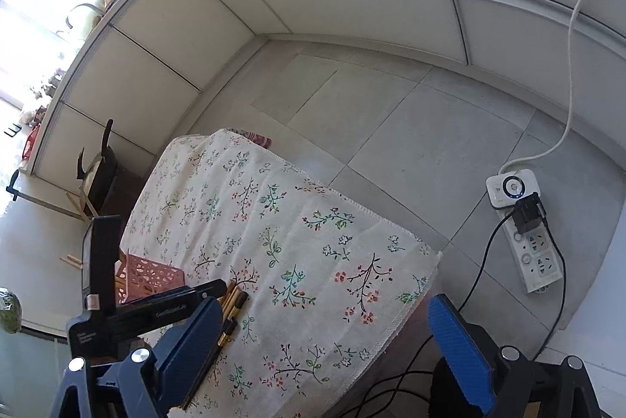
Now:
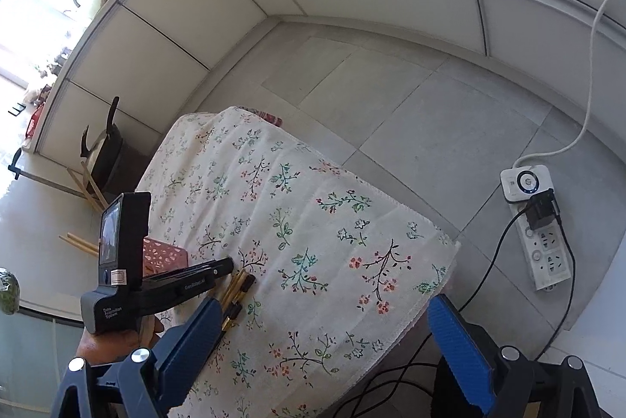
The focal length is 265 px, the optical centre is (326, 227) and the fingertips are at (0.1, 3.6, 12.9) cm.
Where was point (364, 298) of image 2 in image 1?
[349, 310]
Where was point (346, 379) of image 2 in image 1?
[337, 387]
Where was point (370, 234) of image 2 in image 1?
[353, 249]
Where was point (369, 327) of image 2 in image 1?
[355, 337]
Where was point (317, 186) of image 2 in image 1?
[303, 205]
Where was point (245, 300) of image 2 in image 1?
[239, 316]
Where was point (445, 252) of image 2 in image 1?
[426, 262]
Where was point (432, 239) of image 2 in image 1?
[413, 251]
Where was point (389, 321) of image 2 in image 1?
[374, 330]
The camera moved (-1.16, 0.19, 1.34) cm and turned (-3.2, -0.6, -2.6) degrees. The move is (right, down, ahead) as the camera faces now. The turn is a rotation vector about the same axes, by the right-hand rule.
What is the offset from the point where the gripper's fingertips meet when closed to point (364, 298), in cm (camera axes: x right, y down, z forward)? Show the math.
Match in image 1: (349, 310)
Lens distortion: small
Corrected for the turn = (349, 310) rotated by (3.2, 0.6, 2.6) degrees = (348, 295)
Disparity in x = 348 - 364 = -16 px
Pixels from centre = 348 - 326 = 22 px
Depth = (focal length · move right - pixels from centre · move ahead) / disparity = (265 · (-1.16) - 22 · 1.34) / (-16) = (-307.4 - 29.48) / (-16) = -336.88 / (-16) = 21.1 cm
Right of the camera ≈ 3.1 cm
Down from the camera ≈ 5.8 cm
Offset = (right, down, depth) - fingertips = (3.1, 5.8, 21.1) - (0.1, 3.6, 12.9) = (3.0, 2.2, 8.2) cm
Would closing now pinch that exact spot? no
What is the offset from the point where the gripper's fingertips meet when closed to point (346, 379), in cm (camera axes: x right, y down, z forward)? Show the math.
Match in image 1: (337, 387)
Lens distortion: too large to triangulate
Estimated depth ≈ 19.8 cm
Right of the camera ≈ 1.8 cm
Down from the camera ≈ 12.9 cm
Offset = (right, down, depth) - fingertips = (1.8, 12.9, 19.8) - (0.1, 3.6, 12.9) = (1.7, 9.3, 6.9) cm
Would closing now pinch that exact spot? no
